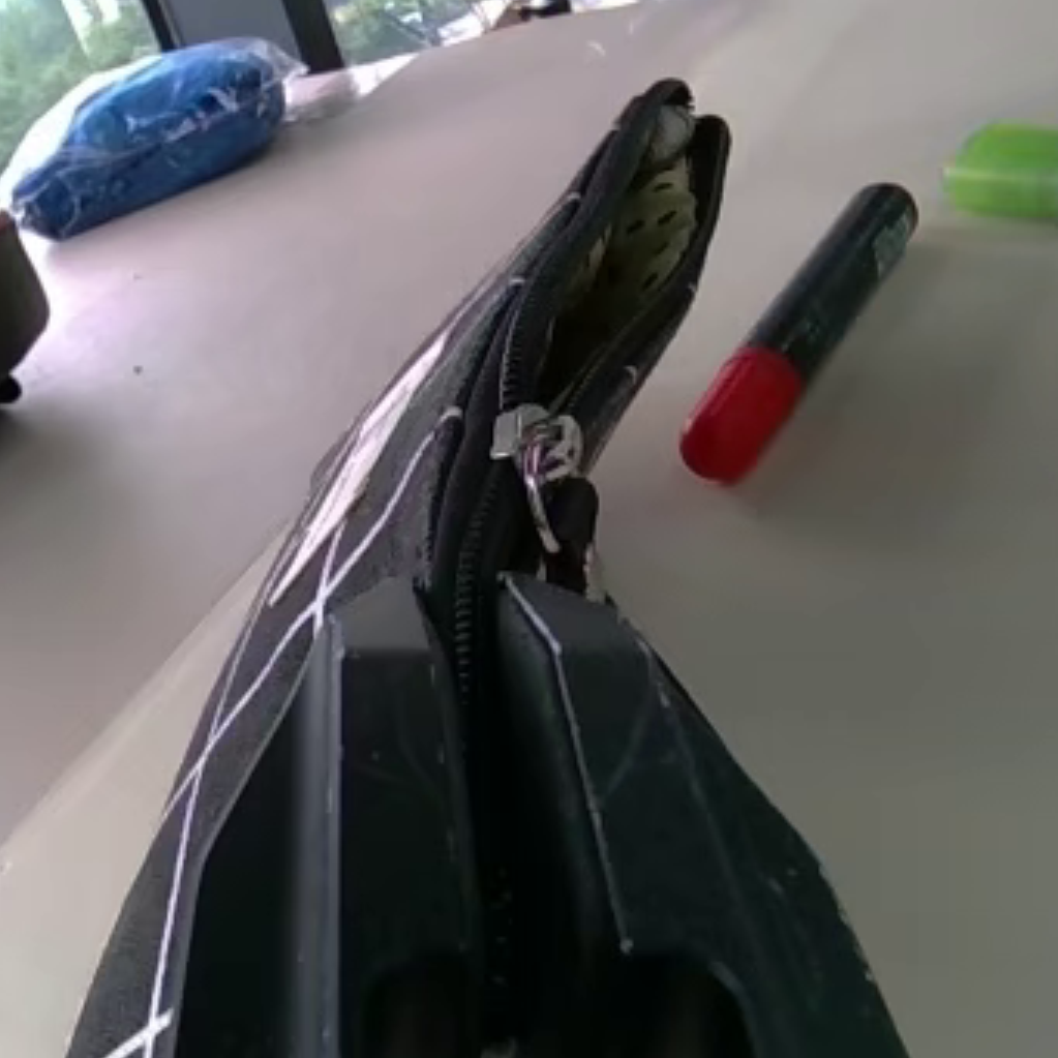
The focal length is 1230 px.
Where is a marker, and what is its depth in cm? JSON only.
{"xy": [764, 380], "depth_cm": 25.2}
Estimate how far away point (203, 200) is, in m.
0.62
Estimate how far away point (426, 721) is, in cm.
7.0
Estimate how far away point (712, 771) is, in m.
0.07
